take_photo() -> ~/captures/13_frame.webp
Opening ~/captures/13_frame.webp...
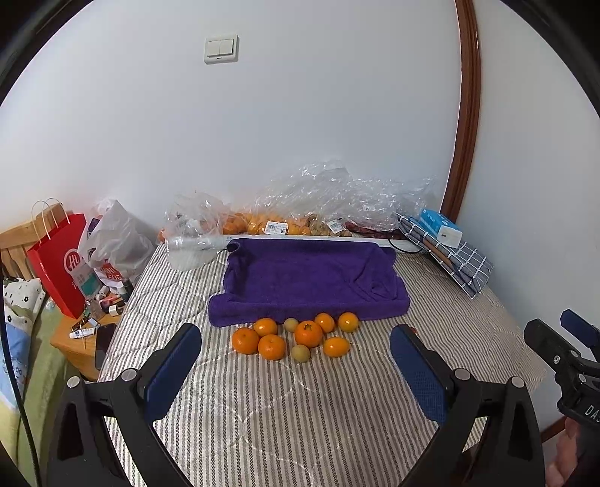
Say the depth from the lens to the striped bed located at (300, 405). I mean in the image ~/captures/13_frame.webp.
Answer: 262 mm
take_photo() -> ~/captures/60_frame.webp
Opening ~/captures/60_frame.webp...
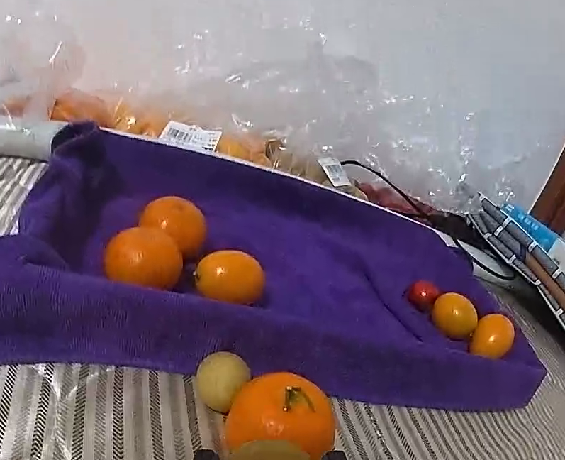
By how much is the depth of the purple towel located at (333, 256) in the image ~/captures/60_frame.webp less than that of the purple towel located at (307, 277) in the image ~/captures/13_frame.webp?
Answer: 128 mm
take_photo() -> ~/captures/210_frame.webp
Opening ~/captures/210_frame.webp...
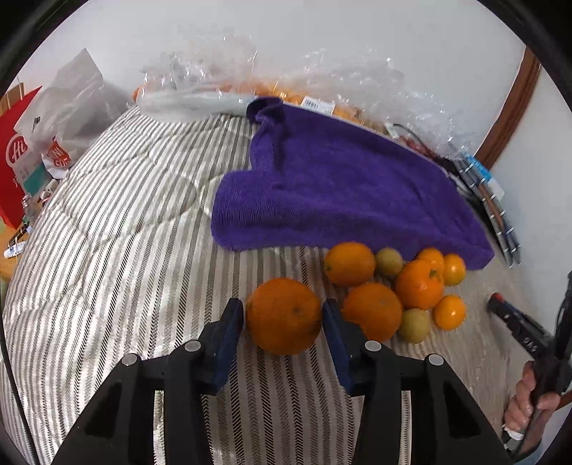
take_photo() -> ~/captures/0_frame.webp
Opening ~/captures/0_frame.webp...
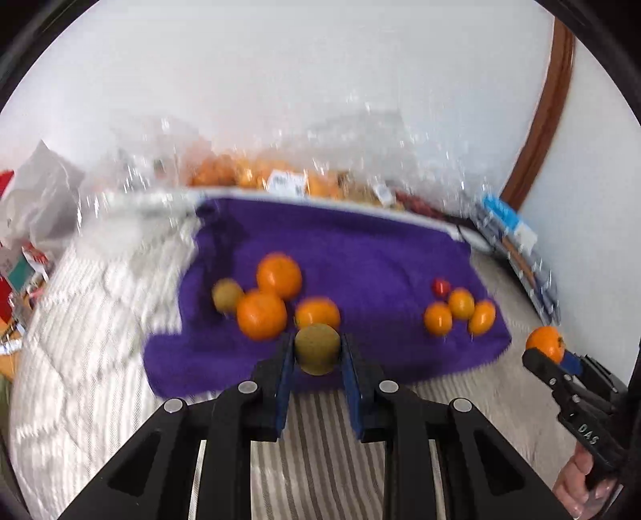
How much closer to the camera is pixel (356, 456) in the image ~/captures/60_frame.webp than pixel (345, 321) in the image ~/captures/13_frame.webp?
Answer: 184 mm
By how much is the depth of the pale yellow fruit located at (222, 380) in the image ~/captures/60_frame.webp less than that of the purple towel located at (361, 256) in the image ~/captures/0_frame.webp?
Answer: 130 mm
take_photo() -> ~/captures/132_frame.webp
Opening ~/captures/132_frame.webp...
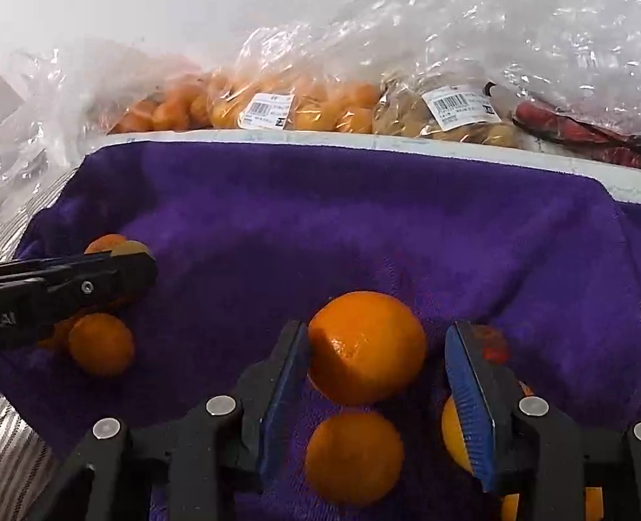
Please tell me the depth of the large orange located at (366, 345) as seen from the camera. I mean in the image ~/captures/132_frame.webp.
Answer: 117 mm
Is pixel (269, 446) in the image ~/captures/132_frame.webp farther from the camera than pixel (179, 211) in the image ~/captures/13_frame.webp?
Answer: no
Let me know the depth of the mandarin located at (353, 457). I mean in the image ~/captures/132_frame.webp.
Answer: 107 mm
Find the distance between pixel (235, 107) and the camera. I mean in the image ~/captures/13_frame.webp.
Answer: 496 mm
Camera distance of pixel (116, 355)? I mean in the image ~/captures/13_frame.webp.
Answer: 274 mm
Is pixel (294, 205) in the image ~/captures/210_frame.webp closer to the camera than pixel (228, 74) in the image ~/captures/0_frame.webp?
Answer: yes
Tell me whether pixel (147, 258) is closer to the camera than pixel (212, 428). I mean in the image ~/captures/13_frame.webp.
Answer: no
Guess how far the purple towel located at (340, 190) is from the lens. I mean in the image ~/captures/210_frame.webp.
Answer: 213 mm
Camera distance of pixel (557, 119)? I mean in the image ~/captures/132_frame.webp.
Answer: 254 mm
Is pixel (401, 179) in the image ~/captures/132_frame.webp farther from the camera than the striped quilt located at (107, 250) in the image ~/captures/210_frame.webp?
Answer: yes
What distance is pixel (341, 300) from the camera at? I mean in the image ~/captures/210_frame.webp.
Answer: 147 mm
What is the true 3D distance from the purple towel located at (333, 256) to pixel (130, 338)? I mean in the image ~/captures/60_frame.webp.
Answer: 207 mm
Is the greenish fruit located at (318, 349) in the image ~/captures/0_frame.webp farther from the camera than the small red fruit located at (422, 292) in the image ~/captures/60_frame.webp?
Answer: no
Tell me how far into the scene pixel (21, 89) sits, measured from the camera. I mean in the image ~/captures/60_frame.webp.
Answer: 293 mm
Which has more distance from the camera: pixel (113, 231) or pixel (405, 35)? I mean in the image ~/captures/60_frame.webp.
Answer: pixel (405, 35)
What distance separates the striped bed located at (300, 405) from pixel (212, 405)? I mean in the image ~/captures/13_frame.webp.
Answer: 117 mm
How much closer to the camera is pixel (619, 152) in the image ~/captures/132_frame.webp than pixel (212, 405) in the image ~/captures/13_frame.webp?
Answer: 48 mm
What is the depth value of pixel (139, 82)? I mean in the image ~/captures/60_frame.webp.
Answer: 452 mm
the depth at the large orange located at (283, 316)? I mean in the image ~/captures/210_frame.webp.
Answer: 104 mm
